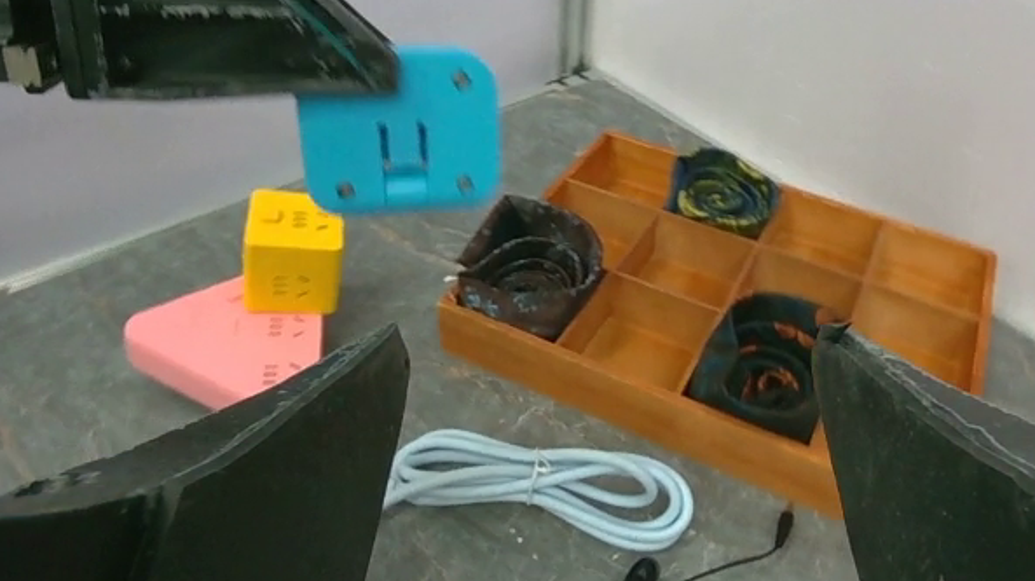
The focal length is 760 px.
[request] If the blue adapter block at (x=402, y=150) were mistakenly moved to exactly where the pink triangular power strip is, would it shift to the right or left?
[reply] Left.
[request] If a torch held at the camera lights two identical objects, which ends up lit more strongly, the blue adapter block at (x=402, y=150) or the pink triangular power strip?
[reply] The blue adapter block.
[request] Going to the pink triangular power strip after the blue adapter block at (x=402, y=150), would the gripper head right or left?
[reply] Left.
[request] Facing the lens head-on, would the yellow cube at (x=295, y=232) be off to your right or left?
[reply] Right.
